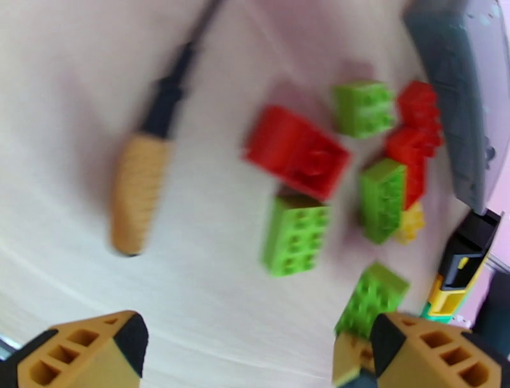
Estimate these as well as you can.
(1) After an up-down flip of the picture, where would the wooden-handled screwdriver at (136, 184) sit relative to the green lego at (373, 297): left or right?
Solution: left
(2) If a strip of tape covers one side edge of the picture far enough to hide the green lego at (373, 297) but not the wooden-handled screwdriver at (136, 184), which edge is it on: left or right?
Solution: right
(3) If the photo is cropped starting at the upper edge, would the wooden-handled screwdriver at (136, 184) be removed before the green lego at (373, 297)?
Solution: yes
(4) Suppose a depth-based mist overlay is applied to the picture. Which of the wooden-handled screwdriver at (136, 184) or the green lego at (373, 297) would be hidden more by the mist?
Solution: the green lego
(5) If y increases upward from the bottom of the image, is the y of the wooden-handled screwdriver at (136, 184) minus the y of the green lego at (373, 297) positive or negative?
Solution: positive
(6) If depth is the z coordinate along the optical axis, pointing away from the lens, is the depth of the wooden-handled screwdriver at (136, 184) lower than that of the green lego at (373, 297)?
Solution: yes
